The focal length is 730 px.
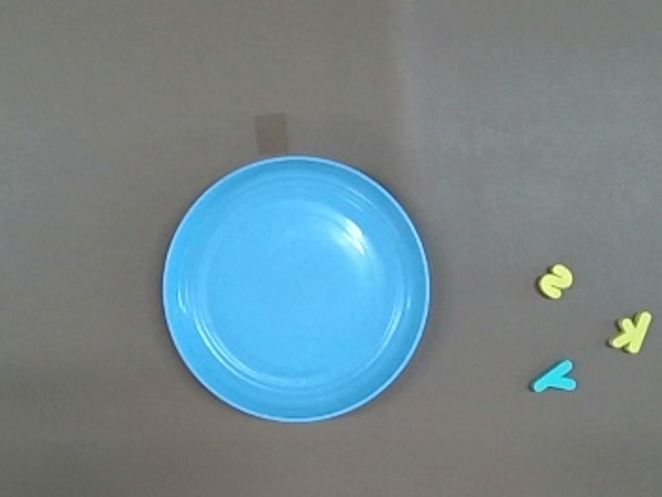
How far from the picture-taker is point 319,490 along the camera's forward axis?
56.3cm

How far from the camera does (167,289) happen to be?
53.4 cm

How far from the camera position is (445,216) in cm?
56.6

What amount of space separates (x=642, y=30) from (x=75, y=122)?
43.7cm

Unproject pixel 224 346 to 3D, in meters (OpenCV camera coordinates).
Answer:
(-0.082, 0.075, 0.551)

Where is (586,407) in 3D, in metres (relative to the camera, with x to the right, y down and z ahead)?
(0.200, 0.126, 0.571)

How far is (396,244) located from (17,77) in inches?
12.41

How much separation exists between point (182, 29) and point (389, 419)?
0.339 meters

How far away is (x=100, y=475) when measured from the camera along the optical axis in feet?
1.825

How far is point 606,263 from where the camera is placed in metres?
0.571

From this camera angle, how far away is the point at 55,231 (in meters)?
0.554

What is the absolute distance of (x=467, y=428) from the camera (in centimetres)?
56.8

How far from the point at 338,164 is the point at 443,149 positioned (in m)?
0.081

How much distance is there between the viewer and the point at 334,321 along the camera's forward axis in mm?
556

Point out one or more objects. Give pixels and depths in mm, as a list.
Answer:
- blue plate (295, 291): 555 mm
